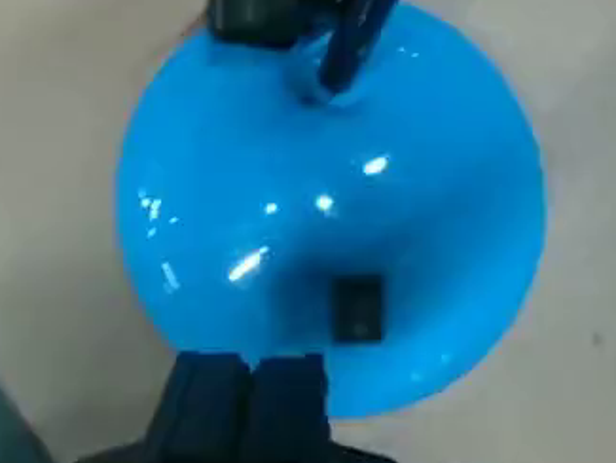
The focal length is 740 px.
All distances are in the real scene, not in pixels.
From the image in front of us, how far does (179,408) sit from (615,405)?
0.178 m

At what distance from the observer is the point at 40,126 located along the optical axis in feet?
0.778

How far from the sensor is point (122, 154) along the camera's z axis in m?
0.229

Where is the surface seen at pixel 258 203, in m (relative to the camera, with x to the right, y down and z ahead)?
(-0.016, -0.009, 0.234)

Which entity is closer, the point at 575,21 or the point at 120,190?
the point at 120,190

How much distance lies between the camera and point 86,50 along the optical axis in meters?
0.241

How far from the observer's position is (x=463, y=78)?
24.1 cm

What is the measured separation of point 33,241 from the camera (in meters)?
0.234

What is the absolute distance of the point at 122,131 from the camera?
239 mm

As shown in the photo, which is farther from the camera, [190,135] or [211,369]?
[190,135]

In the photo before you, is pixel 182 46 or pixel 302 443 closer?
pixel 302 443

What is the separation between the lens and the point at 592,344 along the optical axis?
0.814 ft

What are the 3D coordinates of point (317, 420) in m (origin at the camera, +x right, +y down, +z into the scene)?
(0.001, 0.029, 0.118)

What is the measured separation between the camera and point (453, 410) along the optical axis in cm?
24.2

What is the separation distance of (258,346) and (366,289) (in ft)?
0.141

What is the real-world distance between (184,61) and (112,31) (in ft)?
0.105

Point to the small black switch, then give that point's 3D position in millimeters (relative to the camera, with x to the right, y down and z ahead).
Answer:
(361, 310), at (15, 21, 207)

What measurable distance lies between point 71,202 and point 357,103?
0.321ft
